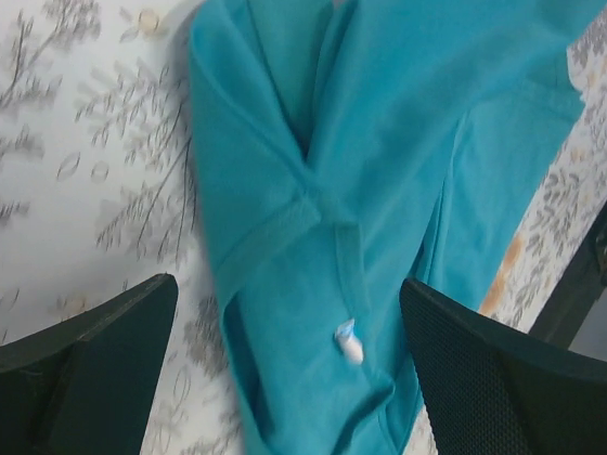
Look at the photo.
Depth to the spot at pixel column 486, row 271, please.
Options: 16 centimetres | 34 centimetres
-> 34 centimetres
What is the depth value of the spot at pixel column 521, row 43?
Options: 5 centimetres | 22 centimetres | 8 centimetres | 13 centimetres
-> 22 centimetres
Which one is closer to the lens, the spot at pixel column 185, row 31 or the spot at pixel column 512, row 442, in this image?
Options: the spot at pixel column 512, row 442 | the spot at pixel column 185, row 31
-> the spot at pixel column 512, row 442
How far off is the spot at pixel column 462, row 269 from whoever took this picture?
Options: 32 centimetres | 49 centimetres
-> 32 centimetres
